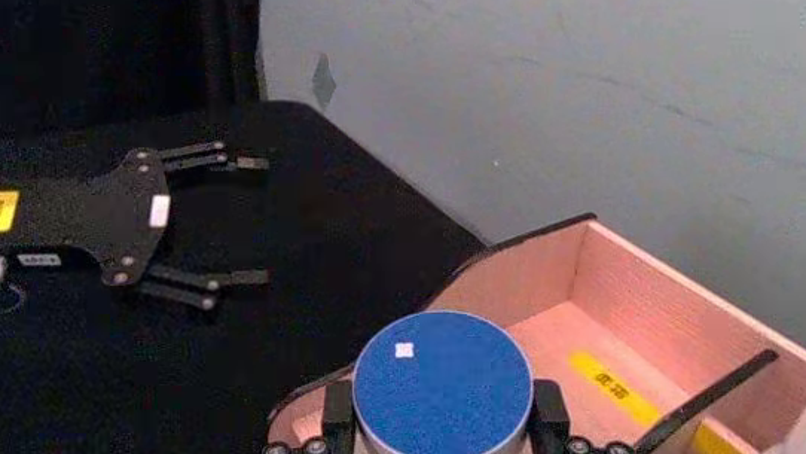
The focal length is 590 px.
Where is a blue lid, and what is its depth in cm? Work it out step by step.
Pixel: (440, 378)
Edge pixels: (355, 395), (530, 380)
Apparent span = √((530 − 355)² + (395 − 380)²) = 176 px
Real span ≈ 4.4 cm
Distance = focal length × real span ÷ apparent span = 590 × 4.4 ÷ 176 = 14.8 cm
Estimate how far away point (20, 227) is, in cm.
28.2
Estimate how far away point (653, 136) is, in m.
0.367
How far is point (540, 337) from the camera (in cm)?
31.3
